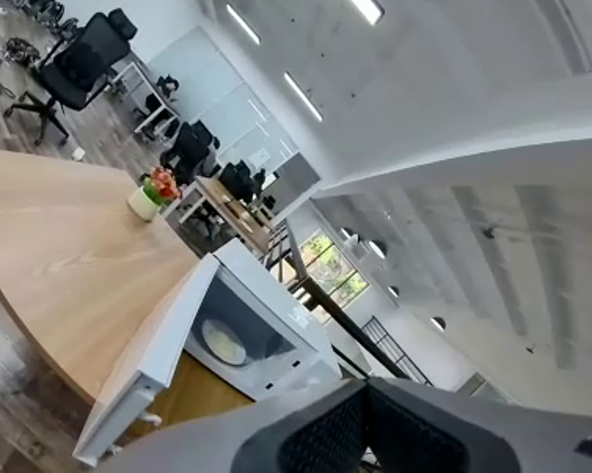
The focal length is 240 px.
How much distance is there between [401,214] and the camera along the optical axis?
17.343 feet

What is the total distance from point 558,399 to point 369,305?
5.779 metres

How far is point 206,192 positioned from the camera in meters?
2.237

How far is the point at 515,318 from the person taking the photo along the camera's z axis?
3.400m

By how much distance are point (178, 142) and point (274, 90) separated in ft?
10.230

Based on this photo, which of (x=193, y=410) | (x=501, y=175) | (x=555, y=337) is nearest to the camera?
(x=193, y=410)

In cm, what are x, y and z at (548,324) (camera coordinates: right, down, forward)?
(446.1, 156.1, 254.0)

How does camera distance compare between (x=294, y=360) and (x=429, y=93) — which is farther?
(x=429, y=93)

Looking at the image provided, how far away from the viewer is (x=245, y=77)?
485.0 centimetres

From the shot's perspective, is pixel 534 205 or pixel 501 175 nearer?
pixel 501 175

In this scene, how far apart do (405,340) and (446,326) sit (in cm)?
132.2

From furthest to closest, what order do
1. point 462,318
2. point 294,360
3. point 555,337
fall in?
point 462,318 → point 555,337 → point 294,360

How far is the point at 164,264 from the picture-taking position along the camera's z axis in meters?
0.805

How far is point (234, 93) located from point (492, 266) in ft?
20.960

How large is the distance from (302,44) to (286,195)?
10.653ft

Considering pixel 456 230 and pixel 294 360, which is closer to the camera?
pixel 294 360

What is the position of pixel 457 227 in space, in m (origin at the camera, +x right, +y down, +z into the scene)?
(2.952, -0.229, 3.718)

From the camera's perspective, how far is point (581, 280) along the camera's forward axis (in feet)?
5.429

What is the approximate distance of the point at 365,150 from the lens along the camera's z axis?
16.404ft

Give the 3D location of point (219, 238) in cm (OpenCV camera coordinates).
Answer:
(-126.4, 1.7, 398.3)

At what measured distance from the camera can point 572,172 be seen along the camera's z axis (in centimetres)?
51.2

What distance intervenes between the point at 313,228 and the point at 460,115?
454.8cm

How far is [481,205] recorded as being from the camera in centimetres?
292.8
